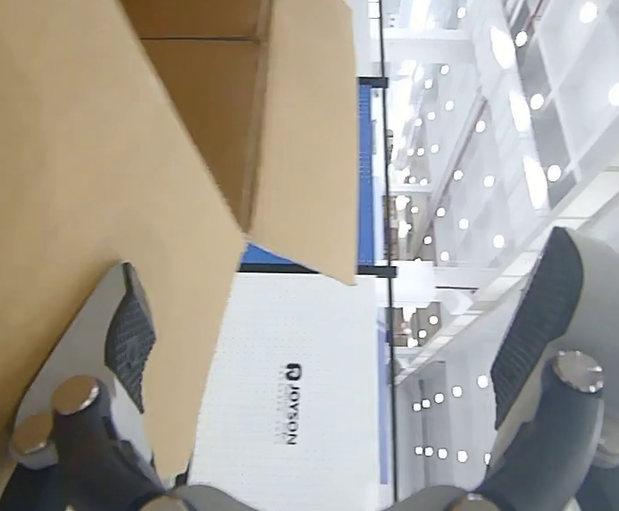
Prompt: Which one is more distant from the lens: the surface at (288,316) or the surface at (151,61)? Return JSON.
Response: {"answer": "surface at (288,316)"}

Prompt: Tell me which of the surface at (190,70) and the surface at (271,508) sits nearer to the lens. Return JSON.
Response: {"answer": "surface at (190,70)"}

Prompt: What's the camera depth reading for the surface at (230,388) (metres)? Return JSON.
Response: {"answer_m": 2.25}

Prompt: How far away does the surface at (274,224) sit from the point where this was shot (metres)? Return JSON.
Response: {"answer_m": 0.28}

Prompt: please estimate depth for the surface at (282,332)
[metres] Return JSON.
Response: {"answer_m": 2.33}

